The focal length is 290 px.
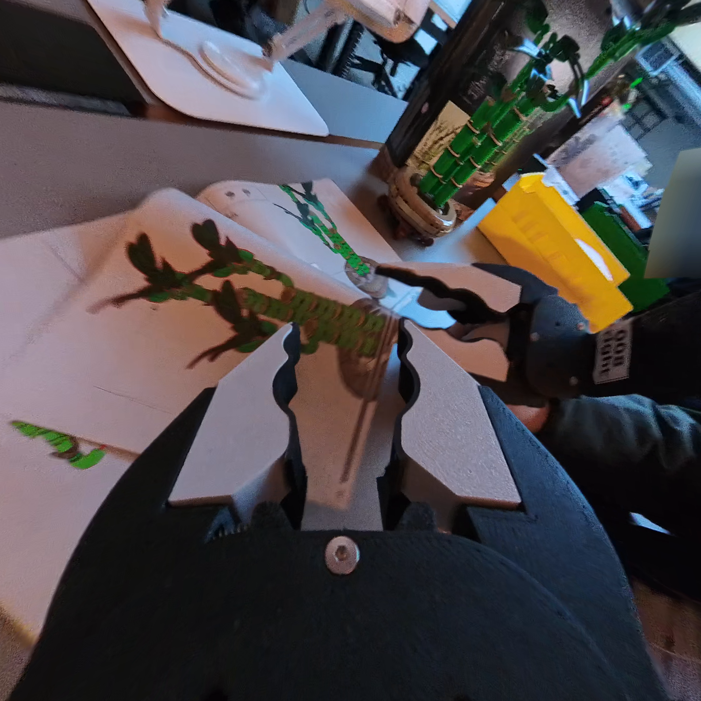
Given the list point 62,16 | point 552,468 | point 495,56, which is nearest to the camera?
point 552,468

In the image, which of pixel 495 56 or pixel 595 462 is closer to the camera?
pixel 595 462

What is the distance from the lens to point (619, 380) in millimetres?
179

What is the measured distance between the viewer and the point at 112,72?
252 mm

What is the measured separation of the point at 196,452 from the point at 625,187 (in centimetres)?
204.4

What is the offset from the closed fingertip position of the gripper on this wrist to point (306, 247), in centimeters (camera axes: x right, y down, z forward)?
(-3.9, -8.0, 11.6)

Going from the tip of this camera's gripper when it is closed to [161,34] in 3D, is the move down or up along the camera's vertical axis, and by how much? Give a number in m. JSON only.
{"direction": "up", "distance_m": 0.305}

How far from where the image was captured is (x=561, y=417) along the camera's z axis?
27.3cm

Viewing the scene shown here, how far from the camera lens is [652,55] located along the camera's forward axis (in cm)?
458.2

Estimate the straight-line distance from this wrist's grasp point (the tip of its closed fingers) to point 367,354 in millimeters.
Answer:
42

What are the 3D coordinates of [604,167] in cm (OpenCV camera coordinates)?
(105.6, -76.2, 122.1)

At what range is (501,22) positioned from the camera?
0.30 metres

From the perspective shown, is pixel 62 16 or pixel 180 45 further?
pixel 180 45

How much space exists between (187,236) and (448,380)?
193 mm

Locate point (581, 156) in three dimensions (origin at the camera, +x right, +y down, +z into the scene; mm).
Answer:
(949, -799, 1208)

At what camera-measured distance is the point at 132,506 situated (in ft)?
0.20

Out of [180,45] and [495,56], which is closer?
[180,45]

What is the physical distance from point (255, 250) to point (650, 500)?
44.3 centimetres

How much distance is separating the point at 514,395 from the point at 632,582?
0.32 metres

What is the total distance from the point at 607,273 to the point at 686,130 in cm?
633.5

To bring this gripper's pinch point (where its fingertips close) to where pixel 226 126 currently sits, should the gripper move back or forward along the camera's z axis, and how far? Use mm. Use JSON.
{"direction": "forward", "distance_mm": 153}

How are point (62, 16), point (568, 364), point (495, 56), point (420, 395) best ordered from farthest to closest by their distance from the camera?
point (495, 56) → point (62, 16) → point (568, 364) → point (420, 395)

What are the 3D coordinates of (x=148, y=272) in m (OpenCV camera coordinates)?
(-0.129, -0.050, 0.189)

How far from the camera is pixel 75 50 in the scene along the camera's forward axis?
241 millimetres

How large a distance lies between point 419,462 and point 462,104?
0.46 metres

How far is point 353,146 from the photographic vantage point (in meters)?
0.44

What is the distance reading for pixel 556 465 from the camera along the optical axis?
69 mm
